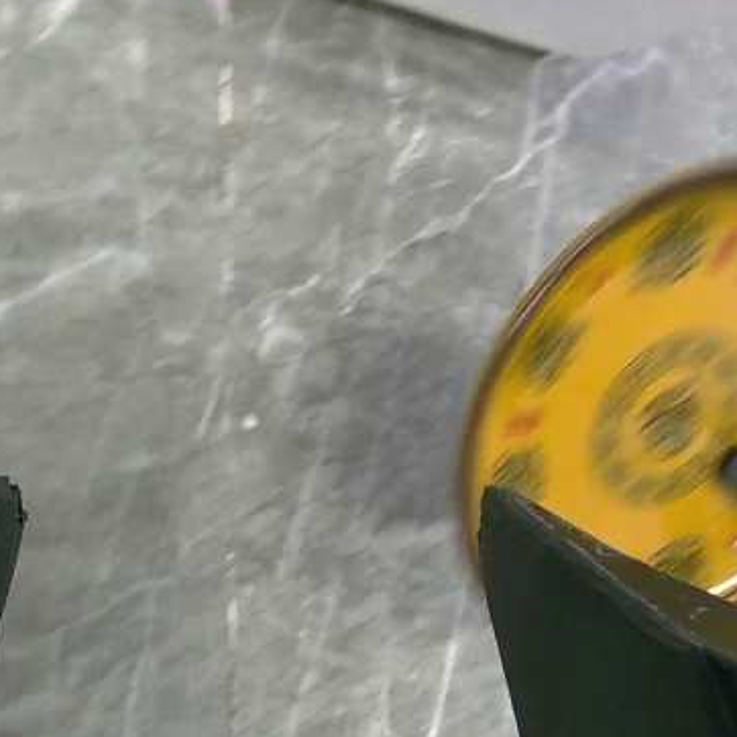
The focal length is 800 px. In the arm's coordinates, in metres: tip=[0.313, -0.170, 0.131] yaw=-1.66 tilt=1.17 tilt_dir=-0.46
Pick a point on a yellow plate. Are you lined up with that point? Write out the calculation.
Yellow plate: at (723, 314)
Where the gripper would land, going straight down: (11, 509)
Gap right in the image ~ 0.144 m
Gap up in the image ~ 0.055 m
Image right, in the arm's axes = (cos(yaw), sin(yaw)) = (cos(-1.66), sin(-1.66)) = (-0.089, -0.996)
Image up, in the arm's axes = (-sin(yaw), cos(yaw)) = (0.996, -0.089)
Move = gap right * image right + gap up * image up = 0.144 * (-0.089, -0.996) + 0.055 * (0.996, -0.089) = (0.042, -0.148) m
Goal = tip + move = (0.313, -0.170) + (0.042, -0.148) = (0.355, -0.318) m
Length of the move = sqrt(0.042**2 + (-0.148)**2) = 0.154 m
Lined up (within 0.02 m)? 0.154 >= 0.02, so no
